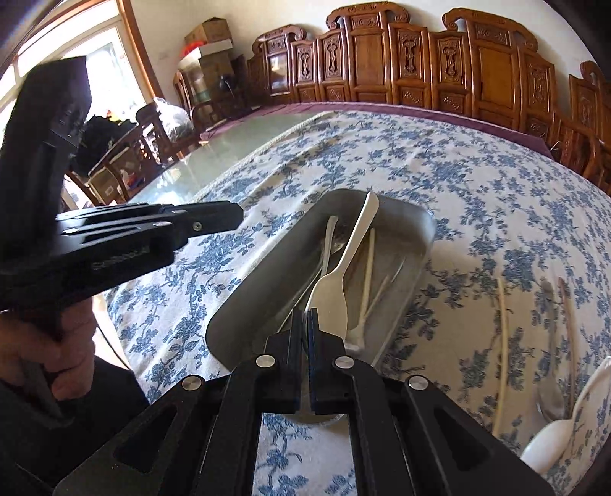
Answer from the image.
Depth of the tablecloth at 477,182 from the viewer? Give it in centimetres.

28.7 cm.

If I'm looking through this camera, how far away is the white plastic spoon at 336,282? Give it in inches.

5.9 in.

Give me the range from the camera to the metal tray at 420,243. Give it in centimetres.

22.2 cm.

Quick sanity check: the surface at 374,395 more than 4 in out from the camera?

No.

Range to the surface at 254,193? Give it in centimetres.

37.6 cm.

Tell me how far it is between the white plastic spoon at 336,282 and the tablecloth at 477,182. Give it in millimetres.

321 mm.

